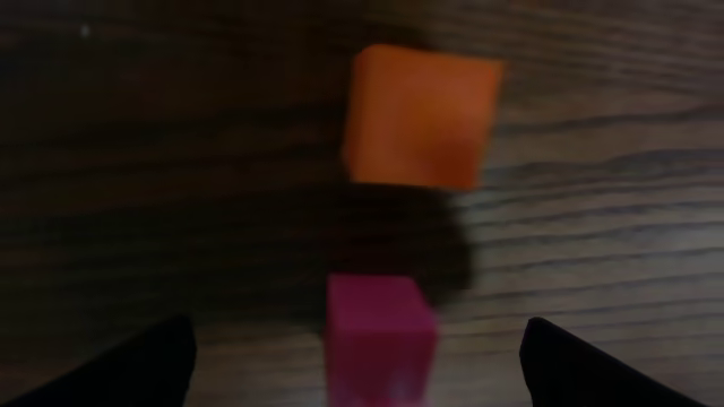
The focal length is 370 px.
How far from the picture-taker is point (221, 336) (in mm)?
112

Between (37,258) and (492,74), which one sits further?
(37,258)

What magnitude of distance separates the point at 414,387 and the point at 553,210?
67 mm

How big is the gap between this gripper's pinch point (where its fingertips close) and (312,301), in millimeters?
21

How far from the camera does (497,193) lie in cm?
10.8

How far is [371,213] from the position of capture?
0.10 m

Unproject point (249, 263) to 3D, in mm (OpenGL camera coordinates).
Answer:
(-30, -17, -106)

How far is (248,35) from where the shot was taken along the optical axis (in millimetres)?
87

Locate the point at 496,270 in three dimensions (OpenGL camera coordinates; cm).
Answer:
(4.5, -2.1, -11.6)

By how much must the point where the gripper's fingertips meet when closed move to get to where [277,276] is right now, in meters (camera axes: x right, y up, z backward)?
(-0.023, 0.014, -0.012)

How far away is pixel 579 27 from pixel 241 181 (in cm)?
9.8

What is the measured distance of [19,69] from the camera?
0.08 m

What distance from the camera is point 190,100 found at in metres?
0.09

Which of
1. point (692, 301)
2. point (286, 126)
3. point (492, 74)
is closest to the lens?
point (492, 74)

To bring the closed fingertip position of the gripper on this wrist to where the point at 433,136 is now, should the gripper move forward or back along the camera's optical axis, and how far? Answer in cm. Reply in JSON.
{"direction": "back", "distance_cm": 2.4}

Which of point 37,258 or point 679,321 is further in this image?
point 679,321

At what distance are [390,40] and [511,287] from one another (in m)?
0.09

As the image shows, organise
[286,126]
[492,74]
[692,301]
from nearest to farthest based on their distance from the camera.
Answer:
[492,74] → [286,126] → [692,301]

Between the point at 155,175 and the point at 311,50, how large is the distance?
0.169 ft

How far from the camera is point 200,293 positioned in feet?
0.35

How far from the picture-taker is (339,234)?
106 millimetres

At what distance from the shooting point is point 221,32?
8.6 cm

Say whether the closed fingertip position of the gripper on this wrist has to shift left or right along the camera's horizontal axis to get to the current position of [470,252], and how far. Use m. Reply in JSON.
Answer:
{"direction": "right", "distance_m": 0.036}

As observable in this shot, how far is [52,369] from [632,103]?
187 mm

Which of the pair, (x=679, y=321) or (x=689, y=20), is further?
(x=679, y=321)

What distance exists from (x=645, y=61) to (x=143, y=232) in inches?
5.75

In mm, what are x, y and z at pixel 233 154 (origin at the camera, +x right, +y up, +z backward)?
(-31, 13, -96)
